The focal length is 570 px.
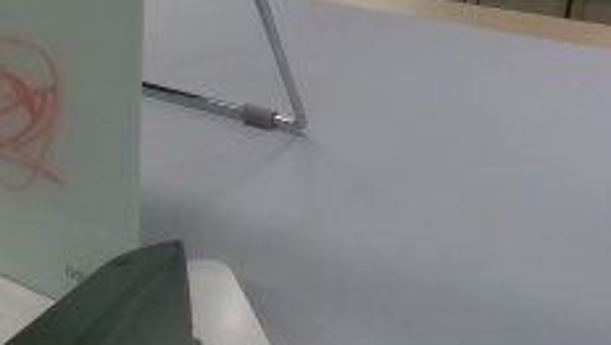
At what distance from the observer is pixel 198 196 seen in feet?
0.88

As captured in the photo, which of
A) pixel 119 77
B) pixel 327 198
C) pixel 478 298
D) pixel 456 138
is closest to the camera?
pixel 119 77

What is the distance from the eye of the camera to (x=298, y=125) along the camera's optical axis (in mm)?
302

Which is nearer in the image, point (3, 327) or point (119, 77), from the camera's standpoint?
point (119, 77)

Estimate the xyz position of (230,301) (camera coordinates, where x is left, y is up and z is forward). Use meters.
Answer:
(0.024, -0.042, 0.185)

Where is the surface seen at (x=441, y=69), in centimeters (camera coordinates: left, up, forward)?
(-8.5, 6.4, 35.7)

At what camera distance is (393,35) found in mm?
404

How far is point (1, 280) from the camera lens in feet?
0.76

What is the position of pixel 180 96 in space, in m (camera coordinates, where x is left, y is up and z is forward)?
(0.069, 0.042, 0.342)

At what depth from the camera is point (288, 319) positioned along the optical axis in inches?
7.94

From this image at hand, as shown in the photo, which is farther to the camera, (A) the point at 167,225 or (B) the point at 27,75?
(A) the point at 167,225

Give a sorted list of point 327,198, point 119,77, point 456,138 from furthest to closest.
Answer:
1. point 456,138
2. point 327,198
3. point 119,77

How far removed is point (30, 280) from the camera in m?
0.23

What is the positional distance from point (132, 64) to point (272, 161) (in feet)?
0.39

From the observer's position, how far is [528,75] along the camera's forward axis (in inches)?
13.50

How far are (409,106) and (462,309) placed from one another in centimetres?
15.0

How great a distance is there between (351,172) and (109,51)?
0.13 meters

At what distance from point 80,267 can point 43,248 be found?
19mm

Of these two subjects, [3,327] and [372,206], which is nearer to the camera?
[3,327]

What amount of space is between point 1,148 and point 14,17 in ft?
0.15

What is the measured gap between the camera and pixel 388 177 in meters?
0.27

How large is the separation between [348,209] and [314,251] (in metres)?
0.03

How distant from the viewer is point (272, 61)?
38.5 cm
